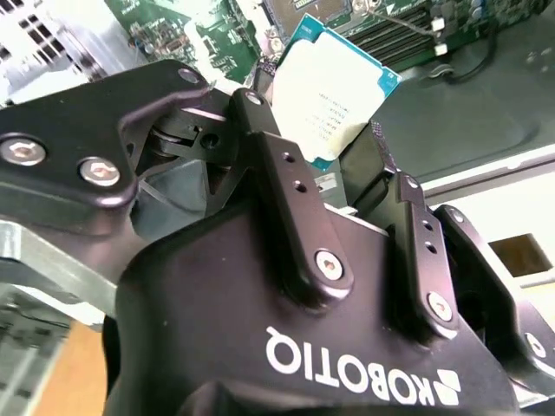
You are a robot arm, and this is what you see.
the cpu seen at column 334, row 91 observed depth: 5.0 inches
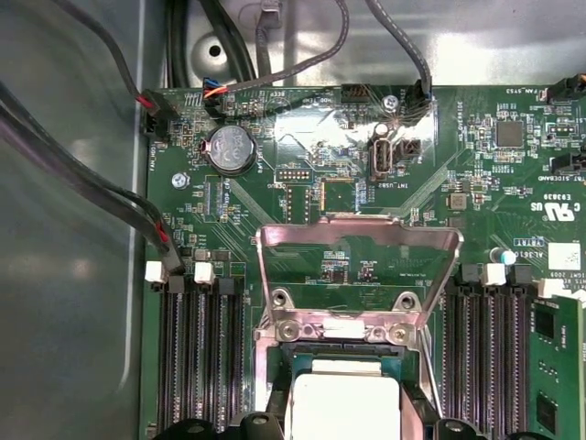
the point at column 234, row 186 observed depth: 6.5 inches
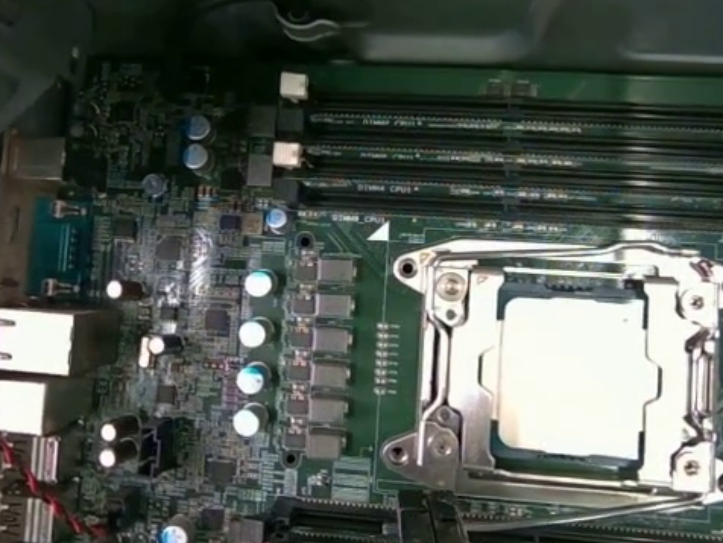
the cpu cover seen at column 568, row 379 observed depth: 6.8 inches
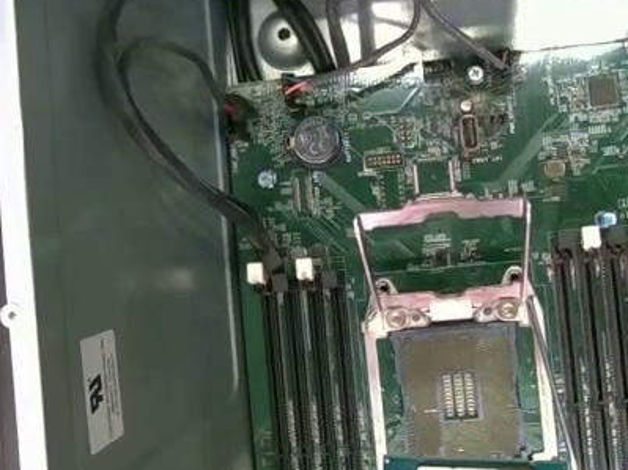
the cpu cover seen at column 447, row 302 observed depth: 10.0 inches
